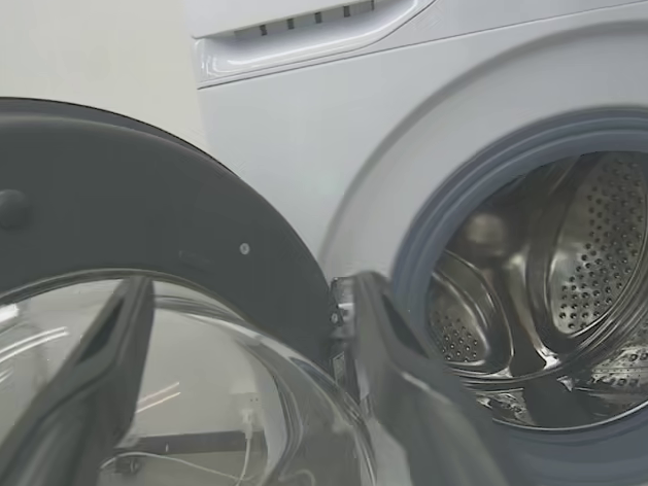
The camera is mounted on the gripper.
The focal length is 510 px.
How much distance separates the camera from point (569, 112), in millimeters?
It's 418mm away.
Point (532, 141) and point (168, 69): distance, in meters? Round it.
roughly 0.78m
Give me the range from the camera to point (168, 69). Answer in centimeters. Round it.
It's 99cm away.
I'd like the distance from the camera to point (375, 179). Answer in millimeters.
Looks like 445mm.
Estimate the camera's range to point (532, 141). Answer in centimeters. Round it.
Its depth is about 43cm.
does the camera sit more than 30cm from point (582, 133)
yes
